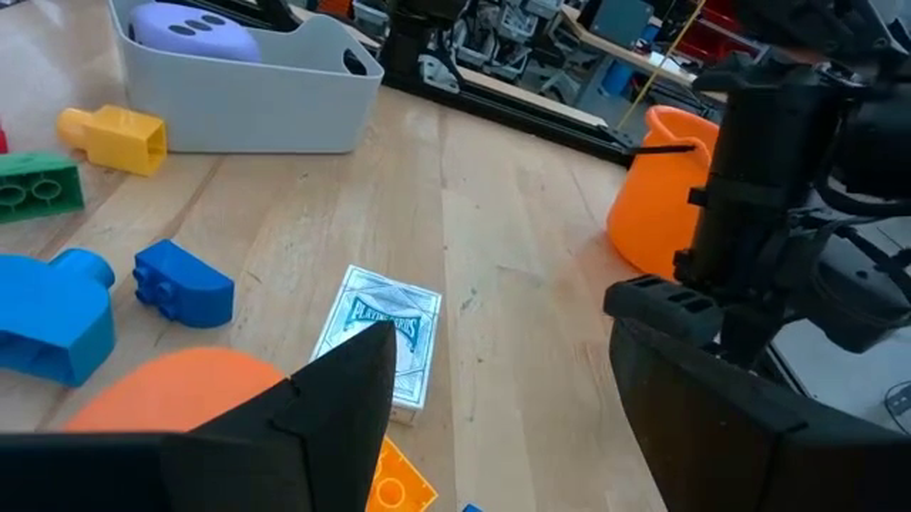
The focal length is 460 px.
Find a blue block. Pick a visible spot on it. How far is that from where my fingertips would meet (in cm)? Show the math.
Where the fingertips would meet: at (502, 336), depth ≈ 10.9 cm
Blue block: at (181, 286), depth ≈ 23.3 cm
Forward = object depth - fingertip depth = 23.3 - 10.9 = 12.4 cm
Right of the fingertips ≈ -15.2 cm
Down from the fingertips ≈ -0.4 cm
Straight-line distance = sqrt(forward^2 + right^2 + down^2) = sqrt(12.4^2 + (-15.2)^2 + (-0.4)^2) = 19.6 cm
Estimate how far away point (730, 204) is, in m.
0.263
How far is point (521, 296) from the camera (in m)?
0.377
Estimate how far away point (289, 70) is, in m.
0.346
